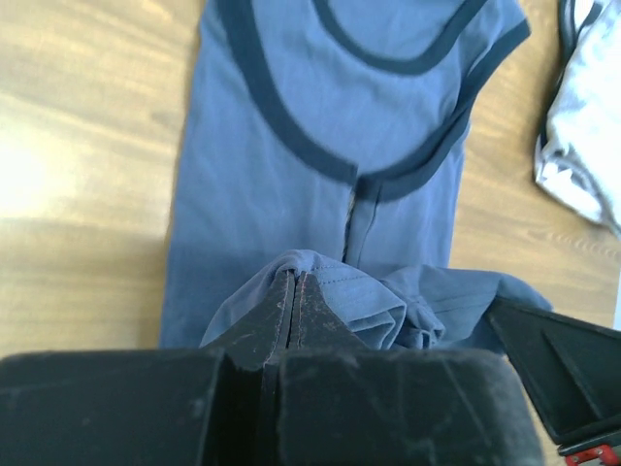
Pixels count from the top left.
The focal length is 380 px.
The spot at pixel (488, 257) further away than the spot at pixel (110, 41)? Answer in JSON.
Answer:
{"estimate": true}
Of the spot at pixel (207, 95) and the spot at pixel (42, 197), which one is farther from the camera? Answer in JSON.
Answer:
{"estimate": "spot at pixel (207, 95)"}
The spot at pixel (178, 182) is how far from the camera? Use millimeters. Answer in JSON.
Answer:
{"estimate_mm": 225}
What's the z-distance of the spot at pixel (32, 232) from the camera? Use millimeters. Answer in JSON.
Answer:
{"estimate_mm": 188}
In the actual world, the spot at pixel (178, 182) is how far from the spot at pixel (488, 257)? Use millimeters. Answer in JSON.
Answer:
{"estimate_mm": 318}
What's the range from the camera to the spot at pixel (542, 310)? Use millimeters. Answer in JSON.
Answer:
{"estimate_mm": 205}
